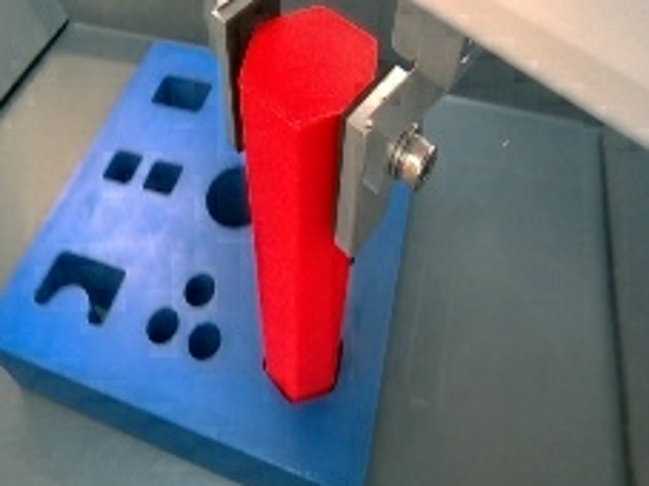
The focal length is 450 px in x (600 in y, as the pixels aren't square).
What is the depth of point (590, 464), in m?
0.246
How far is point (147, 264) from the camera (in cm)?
26.7
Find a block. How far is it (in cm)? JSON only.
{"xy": [301, 72], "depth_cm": 11.0}
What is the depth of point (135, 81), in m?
0.352
